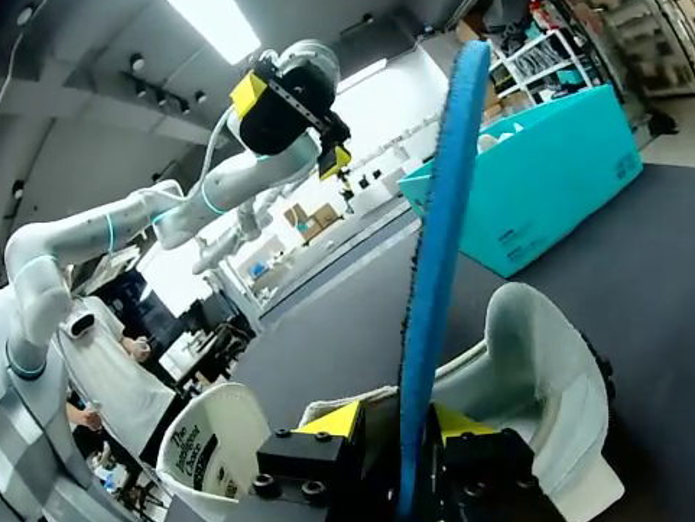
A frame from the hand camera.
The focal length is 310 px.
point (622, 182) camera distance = 28 cm
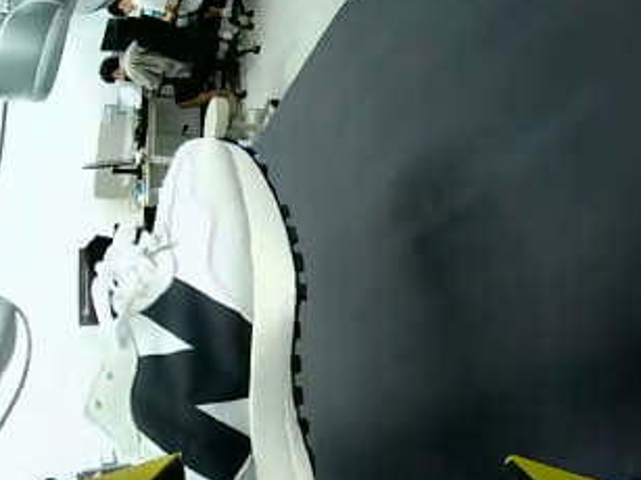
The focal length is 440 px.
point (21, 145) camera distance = 315 cm
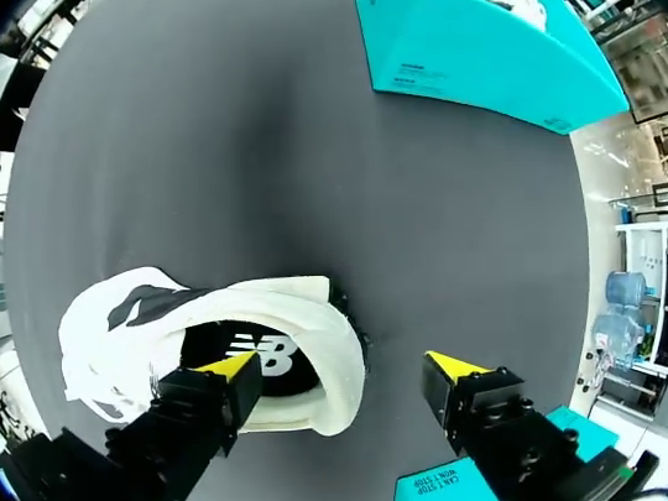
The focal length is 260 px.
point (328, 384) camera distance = 11 cm
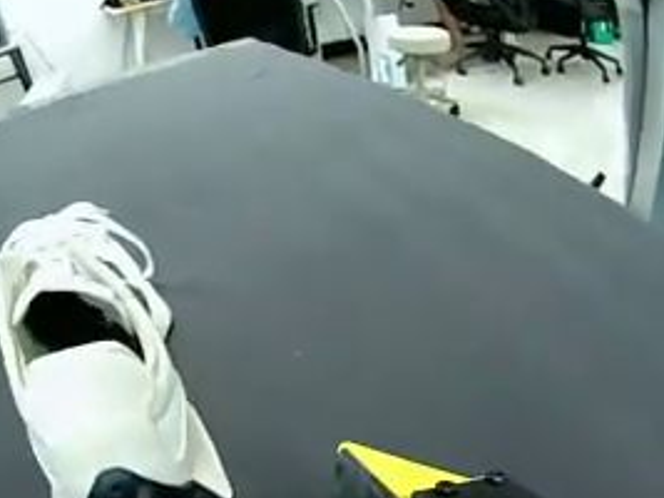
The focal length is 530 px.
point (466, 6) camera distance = 305 cm
